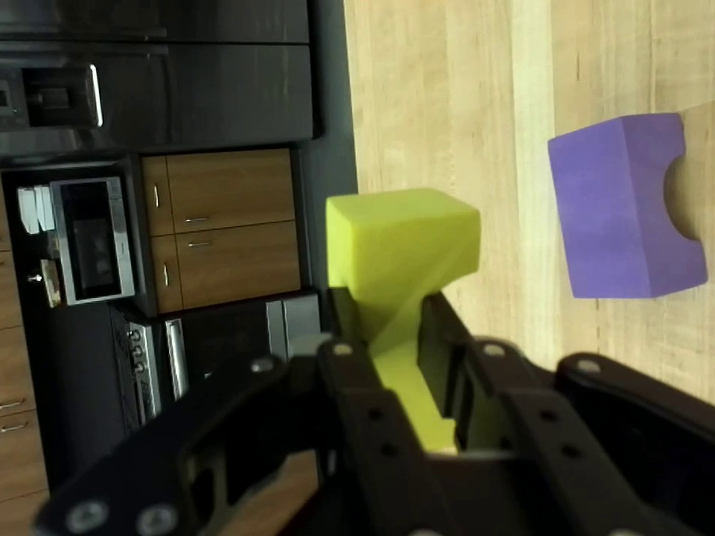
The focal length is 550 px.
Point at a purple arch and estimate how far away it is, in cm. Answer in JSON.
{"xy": [617, 215], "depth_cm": 23.3}
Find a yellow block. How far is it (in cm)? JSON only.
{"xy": [400, 243], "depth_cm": 15.2}
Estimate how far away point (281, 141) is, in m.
2.50
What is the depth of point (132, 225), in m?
2.42
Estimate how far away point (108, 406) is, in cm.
283.3
